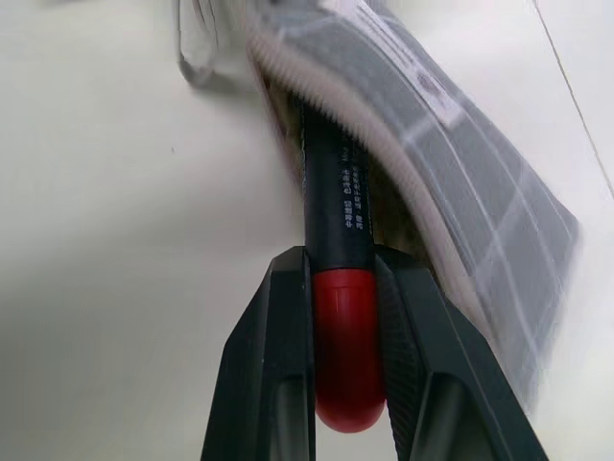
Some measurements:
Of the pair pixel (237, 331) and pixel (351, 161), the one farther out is pixel (351, 161).
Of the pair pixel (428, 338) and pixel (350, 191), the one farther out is pixel (350, 191).
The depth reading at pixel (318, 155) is 3.7 in.
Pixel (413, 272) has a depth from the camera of 3.1 in.
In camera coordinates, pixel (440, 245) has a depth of 3.7 in.
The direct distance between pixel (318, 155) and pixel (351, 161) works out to 0.3 in.
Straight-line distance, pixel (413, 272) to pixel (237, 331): 1.5 in.
